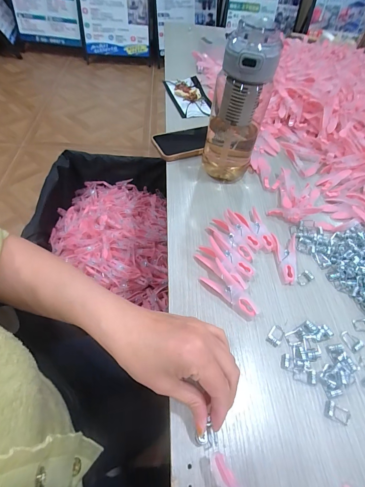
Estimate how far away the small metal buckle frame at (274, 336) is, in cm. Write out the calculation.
Edges: (281, 327), (270, 344)
Real size: about 2.3 cm
Size in the image = sqrt((281 - 270)^2 + (344 - 327)^2) = 20 px
Focal length: about 260 px
Depth = focal length * real size / size in the image = 260 * 2.3 / 20 = 29.9 cm
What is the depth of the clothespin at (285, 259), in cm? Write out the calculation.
Edges: (289, 239), (292, 284)
Real size: about 6.2 cm
Size in the image = sqrt((292 - 289)^2 + (284 - 239)^2) = 45 px
Depth = focal length * real size / size in the image = 260 * 6.2 / 45 = 35.8 cm
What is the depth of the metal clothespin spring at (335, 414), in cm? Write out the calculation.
Edges: (324, 405), (349, 420)
Real size: about 2.8 cm
Size in the image = sqrt((349 - 324)^2 + (420 - 405)^2) = 29 px
Depth = focal length * real size / size in the image = 260 * 2.8 / 29 = 25.1 cm
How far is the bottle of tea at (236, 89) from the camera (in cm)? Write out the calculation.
Edges: (260, 16), (219, 180)
Real size: about 25.3 cm
Size in the image = sqrt((260 - 219)^2 + (180 - 16)^2) = 169 px
Depth = focal length * real size / size in the image = 260 * 25.3 / 169 = 38.9 cm
